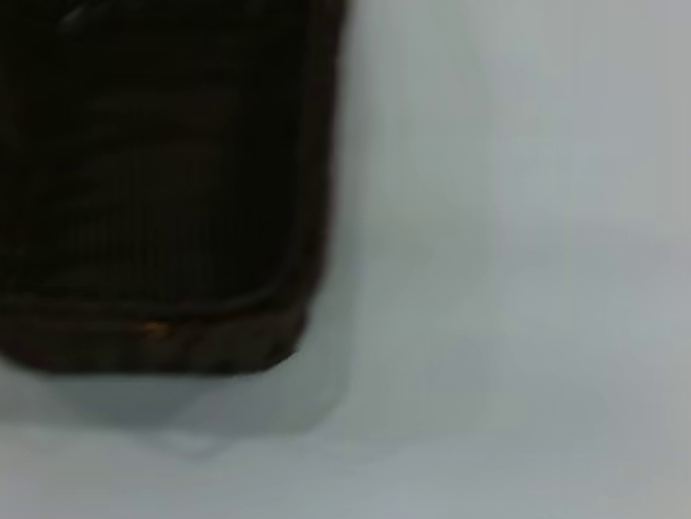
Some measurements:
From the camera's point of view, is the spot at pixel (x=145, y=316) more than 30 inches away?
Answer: Nope
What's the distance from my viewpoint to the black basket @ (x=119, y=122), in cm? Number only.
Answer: 60
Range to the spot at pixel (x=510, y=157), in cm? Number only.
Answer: 58
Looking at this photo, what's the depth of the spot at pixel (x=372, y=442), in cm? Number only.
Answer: 50
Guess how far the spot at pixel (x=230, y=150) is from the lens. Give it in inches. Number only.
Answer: 23
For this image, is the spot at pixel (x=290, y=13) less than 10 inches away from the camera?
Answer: Nope
